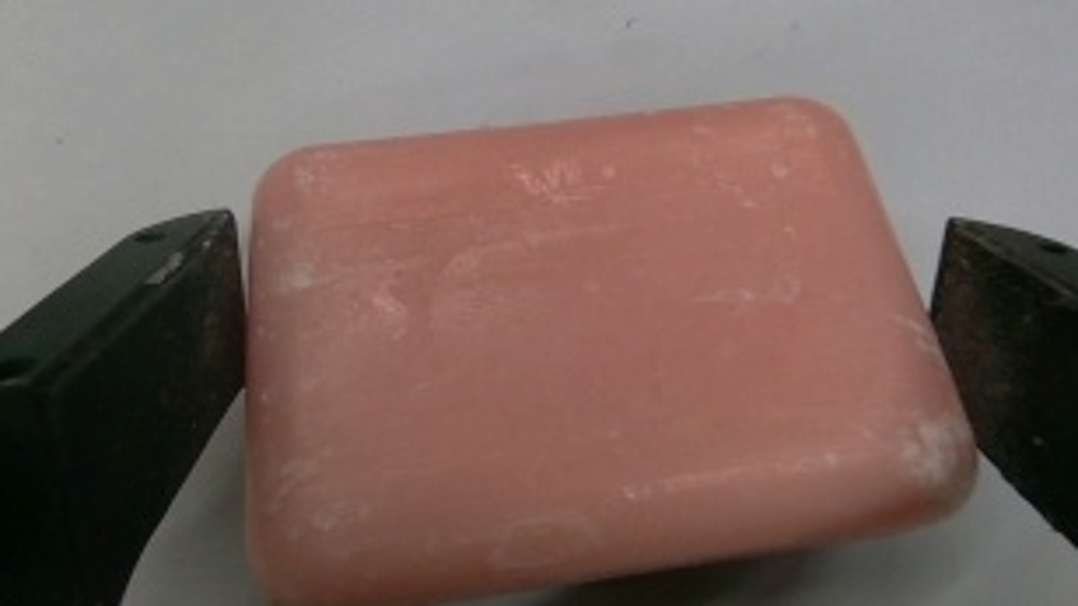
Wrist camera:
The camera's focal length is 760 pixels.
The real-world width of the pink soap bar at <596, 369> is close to 2.6 inches.
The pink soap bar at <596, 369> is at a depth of 2.8 inches.
